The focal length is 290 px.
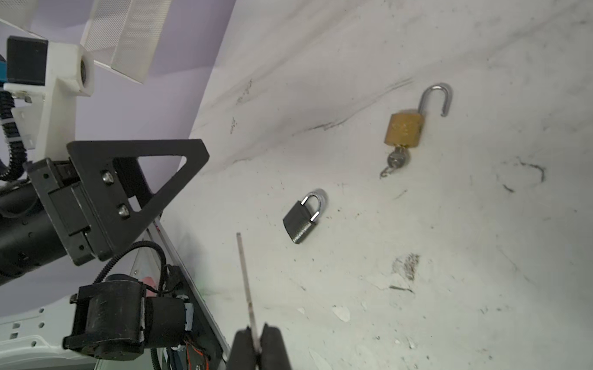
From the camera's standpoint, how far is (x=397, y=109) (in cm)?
26.7

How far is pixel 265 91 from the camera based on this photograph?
42.3cm

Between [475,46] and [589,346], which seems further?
[475,46]

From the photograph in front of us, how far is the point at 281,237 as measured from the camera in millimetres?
330

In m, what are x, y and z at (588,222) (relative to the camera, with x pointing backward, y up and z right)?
(-0.175, -0.018, 0.148)

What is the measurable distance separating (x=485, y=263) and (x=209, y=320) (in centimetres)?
32.6

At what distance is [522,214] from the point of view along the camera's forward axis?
0.634 feet

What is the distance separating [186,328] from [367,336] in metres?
0.27

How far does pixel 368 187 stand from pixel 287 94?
0.18 meters

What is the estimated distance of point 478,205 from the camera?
0.685 ft

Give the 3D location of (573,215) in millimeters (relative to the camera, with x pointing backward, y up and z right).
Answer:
(-179, -15, 145)

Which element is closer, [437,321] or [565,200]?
[565,200]

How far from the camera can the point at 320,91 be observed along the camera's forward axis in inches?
13.39

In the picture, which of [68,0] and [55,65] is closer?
[55,65]

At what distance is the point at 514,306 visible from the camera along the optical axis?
186 mm

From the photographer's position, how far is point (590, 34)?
192 mm

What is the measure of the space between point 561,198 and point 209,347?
0.36 m
